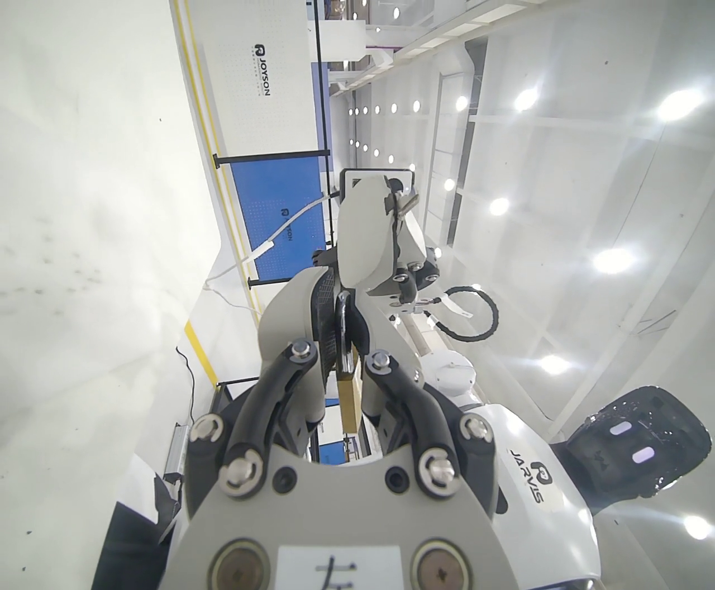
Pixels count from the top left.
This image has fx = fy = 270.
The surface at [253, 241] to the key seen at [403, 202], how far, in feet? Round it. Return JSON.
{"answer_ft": 11}
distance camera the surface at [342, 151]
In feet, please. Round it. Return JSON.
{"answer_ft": 22}
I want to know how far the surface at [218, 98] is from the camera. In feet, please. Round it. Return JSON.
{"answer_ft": 7}
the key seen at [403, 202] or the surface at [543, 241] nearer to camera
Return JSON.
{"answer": "key seen at [403, 202]"}
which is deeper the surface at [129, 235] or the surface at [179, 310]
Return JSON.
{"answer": "surface at [179, 310]"}
